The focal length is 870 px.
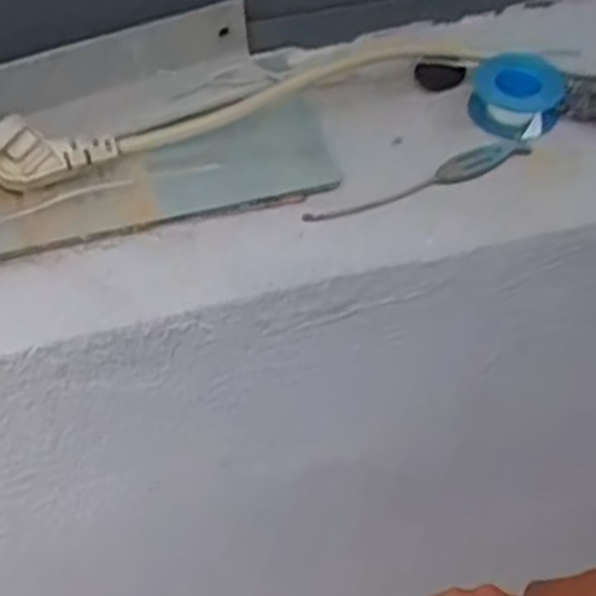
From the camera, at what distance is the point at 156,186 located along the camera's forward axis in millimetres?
484

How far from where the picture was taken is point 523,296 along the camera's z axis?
1.618 ft

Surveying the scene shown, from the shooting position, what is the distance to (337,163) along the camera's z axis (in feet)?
1.726

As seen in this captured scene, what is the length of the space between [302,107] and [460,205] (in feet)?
0.390

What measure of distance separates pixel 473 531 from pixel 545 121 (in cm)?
30.4

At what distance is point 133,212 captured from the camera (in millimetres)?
485

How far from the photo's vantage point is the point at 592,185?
0.479 metres

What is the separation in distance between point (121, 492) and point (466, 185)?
0.272 metres

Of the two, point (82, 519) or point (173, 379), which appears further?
point (82, 519)

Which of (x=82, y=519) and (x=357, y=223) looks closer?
(x=357, y=223)

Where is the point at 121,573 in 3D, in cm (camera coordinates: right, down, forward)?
(-11.9, 18.5, 58.2)

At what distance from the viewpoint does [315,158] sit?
0.527 m

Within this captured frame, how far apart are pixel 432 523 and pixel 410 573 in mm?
62

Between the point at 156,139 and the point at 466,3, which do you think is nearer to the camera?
the point at 156,139

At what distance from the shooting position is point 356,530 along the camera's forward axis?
2.018 ft

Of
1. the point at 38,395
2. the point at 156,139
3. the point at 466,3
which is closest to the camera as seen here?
the point at 38,395

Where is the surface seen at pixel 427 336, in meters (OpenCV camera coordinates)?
(0.075, 0.022, 0.502)

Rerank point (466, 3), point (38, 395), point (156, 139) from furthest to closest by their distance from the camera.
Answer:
point (466, 3)
point (156, 139)
point (38, 395)

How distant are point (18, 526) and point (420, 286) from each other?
0.903ft

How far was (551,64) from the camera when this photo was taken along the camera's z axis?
20.51 inches

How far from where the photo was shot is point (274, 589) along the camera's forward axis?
0.646 m

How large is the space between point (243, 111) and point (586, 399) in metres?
0.284

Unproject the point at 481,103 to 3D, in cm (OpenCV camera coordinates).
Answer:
(10.6, -11.2, 50.5)
